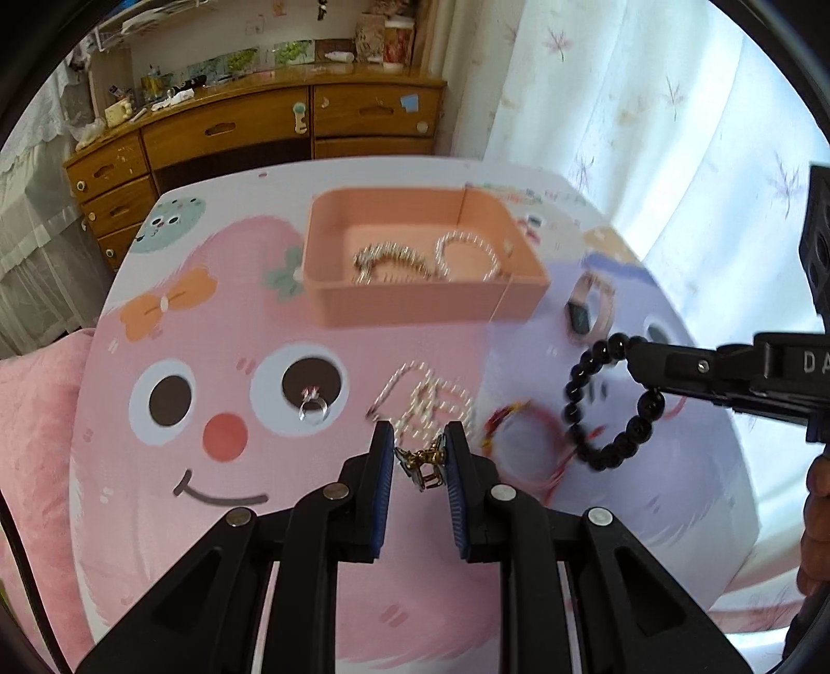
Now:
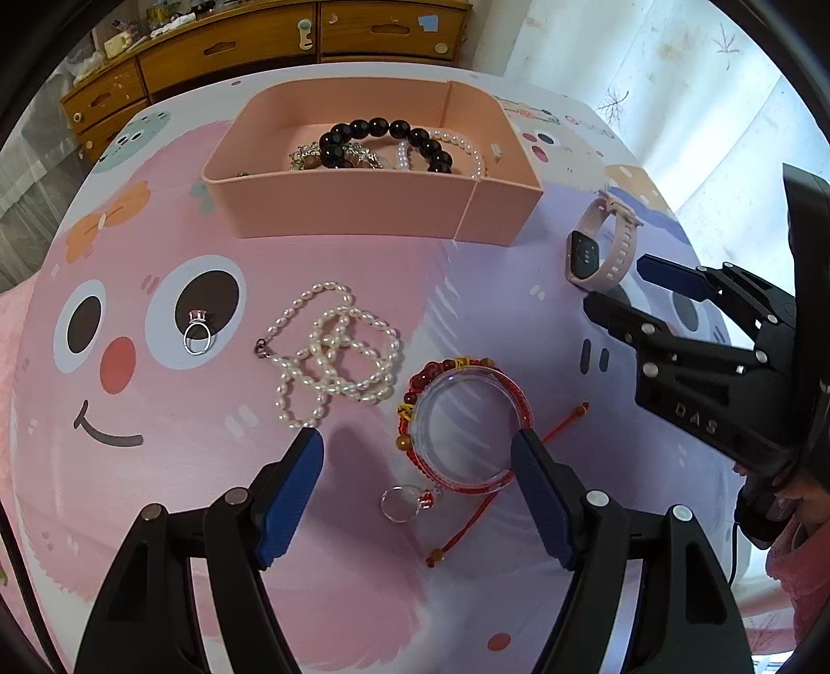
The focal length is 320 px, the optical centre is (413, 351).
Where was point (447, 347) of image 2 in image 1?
[501, 398]
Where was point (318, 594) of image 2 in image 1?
[443, 590]
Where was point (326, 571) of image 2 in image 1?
[447, 570]
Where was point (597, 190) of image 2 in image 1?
[580, 259]
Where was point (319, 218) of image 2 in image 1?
[397, 313]
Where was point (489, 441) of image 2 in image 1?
[541, 457]
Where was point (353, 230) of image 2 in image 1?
[420, 321]
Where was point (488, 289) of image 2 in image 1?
[520, 354]
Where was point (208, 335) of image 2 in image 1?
[322, 407]
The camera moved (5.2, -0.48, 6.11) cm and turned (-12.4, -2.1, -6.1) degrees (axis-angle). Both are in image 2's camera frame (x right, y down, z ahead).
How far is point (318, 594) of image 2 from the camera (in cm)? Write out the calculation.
Same point in image 1: (443, 590)
Lens distortion: too large to triangulate
Estimated depth ≈ 10.7 cm
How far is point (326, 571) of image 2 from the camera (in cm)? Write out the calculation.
Same point in image 1: (447, 570)
Lens distortion: too large to triangulate
Estimated depth ≈ 11.1 cm
